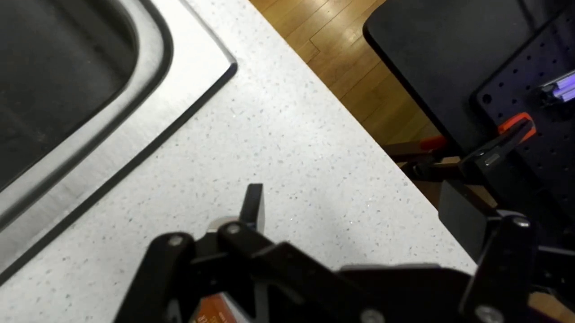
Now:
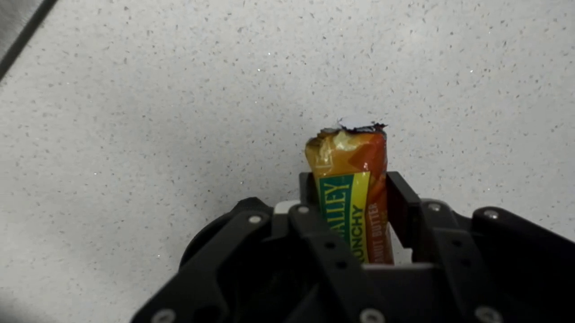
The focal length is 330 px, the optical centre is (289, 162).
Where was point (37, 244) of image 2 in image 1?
out of view
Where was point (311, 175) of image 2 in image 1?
on the gripper
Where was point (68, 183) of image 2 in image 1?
out of view
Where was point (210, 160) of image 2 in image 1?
out of view
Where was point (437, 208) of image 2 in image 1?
on the gripper
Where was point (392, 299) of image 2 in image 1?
on the gripper
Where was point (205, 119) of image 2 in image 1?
out of view
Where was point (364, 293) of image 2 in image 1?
on the gripper
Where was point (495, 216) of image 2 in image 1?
on the gripper
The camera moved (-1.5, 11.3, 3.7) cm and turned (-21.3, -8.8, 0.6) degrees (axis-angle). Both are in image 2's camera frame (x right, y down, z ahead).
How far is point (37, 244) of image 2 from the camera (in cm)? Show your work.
Same point in image 1: out of view, so can't triangulate
Depth ≈ 29.6 cm
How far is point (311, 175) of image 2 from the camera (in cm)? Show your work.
Same point in image 1: it moves with the camera, so can't triangulate
Depth ≈ 16.0 cm
